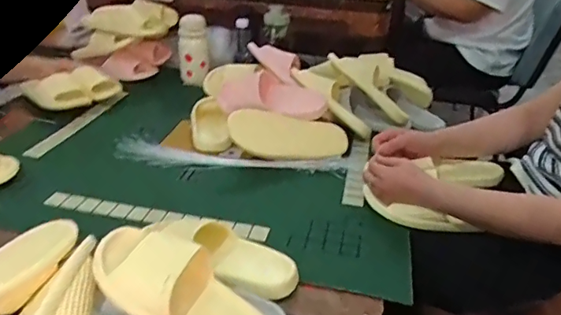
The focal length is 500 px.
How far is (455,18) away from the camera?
1677mm

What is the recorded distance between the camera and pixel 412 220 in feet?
3.01

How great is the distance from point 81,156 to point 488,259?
2.800 feet

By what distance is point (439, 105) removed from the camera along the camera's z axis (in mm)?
1921

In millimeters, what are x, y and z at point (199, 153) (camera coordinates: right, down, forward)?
(-178, -10, 1100)

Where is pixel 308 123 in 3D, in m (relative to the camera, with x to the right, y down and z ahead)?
(0.064, -0.078, 1.142)

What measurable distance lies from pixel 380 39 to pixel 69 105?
36.47 inches

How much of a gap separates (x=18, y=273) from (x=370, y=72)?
934mm

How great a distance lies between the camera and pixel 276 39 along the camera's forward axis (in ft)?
5.14

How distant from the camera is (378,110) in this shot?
1262mm

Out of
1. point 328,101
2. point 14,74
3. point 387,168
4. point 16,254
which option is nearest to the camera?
point 16,254

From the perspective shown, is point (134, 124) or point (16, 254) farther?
point (134, 124)

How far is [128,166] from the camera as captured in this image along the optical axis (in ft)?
3.50

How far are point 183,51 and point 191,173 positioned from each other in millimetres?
606

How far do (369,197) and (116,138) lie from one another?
615 mm

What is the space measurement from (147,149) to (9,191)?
0.983ft

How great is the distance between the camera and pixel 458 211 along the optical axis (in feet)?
2.83

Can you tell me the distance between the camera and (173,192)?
999 mm

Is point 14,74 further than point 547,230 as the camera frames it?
Yes

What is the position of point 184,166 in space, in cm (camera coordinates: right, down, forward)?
(-20.4, 1.9, 106.3)

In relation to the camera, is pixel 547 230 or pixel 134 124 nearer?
pixel 547 230

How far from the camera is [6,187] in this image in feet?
3.06

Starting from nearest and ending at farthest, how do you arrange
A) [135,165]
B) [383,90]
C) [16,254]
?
[16,254]
[135,165]
[383,90]
